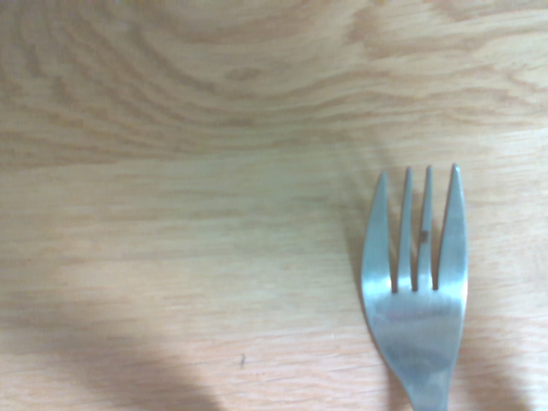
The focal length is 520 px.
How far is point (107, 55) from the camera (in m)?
0.139
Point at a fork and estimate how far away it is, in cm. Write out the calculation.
Position in the image: (415, 317)
Edge pixels: (361, 287), (467, 287)
Size in the image = 467 − 361 = 106 px
Actual size ≈ 2.8 cm
Distance from the camera = focal length × actual size ÷ size in the image = 520 × 2.8 ÷ 106 = 13.7 cm
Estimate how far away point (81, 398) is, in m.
0.145
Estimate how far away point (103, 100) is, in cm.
14.0
